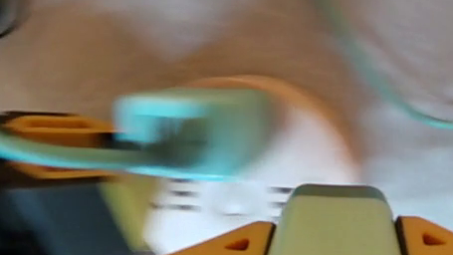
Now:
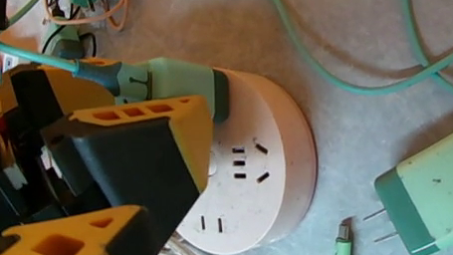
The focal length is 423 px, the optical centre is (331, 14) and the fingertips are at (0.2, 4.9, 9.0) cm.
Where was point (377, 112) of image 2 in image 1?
[443, 141]
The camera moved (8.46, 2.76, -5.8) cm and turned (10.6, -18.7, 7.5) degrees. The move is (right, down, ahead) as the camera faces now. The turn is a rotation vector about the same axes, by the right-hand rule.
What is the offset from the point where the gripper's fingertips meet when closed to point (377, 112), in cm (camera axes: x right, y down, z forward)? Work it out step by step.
Same point in image 1: (443, 141)
Lens distortion: small
With the camera's turn undone = (443, 141) rotated by (-10.6, 18.7, -7.5) degrees = (657, 234)
Parallax in x = 657 - 377 = 280 px
Pixels from centre = 657 - 331 = 326 px
Depth = (focal length × move right - pixels from centre × move ahead) / parallax = (423 × 8.46 - 326 × (-5.8)) / 280 = (3578.58 - (-1890.8)) / 280 = 5469.38 / 280 = 19.5 cm
Right of the camera = (x - centre x) × depth / focal length = (377 - 331) × 19.5 / 423 = 2.1 cm
Down from the camera = (y - centre y) × depth / focal length = (112 - 14) × 19.5 / 423 = 4.5 cm
Offset = (right, down, depth) - fingertips = (2.1, 4.5, 19.5) - (0.2, 4.9, 9.0) = (1.9, -0.4, 10.5) cm
Is that point where the fingertips would close? no
